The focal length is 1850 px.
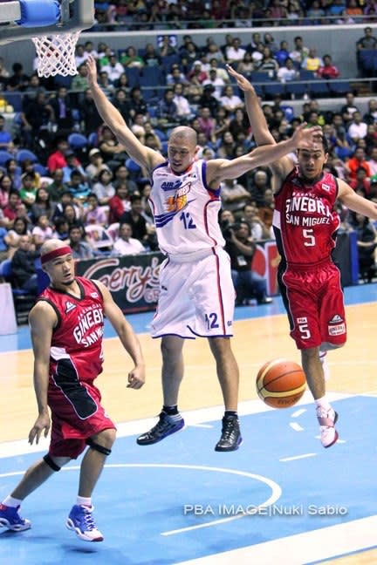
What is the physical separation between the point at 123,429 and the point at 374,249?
17.1 metres

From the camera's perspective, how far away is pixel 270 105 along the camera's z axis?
4070cm

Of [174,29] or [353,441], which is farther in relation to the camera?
[174,29]

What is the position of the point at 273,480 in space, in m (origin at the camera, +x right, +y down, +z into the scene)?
(0.65, 1.51, 14.02)

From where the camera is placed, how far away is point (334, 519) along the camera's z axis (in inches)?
486

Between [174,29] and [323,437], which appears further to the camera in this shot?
[174,29]

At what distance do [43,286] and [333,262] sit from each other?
543 inches

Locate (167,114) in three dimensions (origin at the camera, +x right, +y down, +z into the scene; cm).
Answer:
(-45, -352, 3872)

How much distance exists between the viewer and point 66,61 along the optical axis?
15308mm

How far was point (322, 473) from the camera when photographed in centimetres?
1434

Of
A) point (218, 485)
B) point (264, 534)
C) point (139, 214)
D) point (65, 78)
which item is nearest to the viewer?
point (264, 534)

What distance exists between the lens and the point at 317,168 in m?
13.6

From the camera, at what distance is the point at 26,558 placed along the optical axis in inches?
445

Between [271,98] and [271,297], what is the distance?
11.8 m

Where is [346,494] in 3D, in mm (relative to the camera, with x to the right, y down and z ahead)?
(1130, 1525, 13262)

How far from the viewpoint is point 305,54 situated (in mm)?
45962

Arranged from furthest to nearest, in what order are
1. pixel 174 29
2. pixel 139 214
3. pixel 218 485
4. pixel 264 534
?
pixel 174 29 > pixel 139 214 > pixel 218 485 > pixel 264 534

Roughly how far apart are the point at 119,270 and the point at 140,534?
1660cm

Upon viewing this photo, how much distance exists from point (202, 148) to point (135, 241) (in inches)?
249

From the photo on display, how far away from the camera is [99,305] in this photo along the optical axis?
475 inches

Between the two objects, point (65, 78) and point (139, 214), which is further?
point (65, 78)

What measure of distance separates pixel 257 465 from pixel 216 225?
2351mm

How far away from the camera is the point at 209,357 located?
23632 mm
